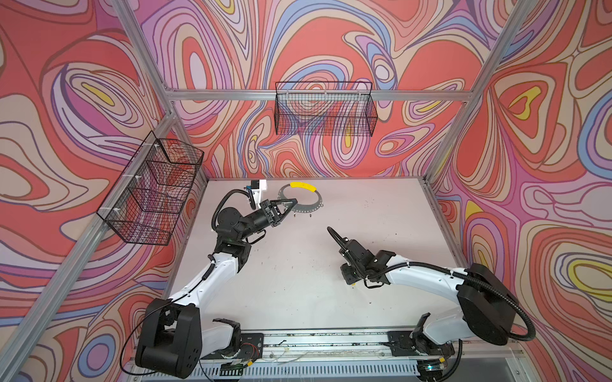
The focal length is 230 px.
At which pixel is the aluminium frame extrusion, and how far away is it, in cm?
(168, 124), 89.8 cm
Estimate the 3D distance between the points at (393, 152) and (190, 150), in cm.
91.8
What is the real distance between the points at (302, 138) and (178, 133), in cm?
55.5
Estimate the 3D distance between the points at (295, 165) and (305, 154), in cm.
8.2
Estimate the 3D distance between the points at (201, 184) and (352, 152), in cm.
81.5
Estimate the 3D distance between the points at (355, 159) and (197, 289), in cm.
95.4
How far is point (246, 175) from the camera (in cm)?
126.6
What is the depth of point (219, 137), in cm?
108.9
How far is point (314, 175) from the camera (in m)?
1.283
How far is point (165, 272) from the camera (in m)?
0.930
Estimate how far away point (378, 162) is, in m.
1.217
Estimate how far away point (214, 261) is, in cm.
56.2
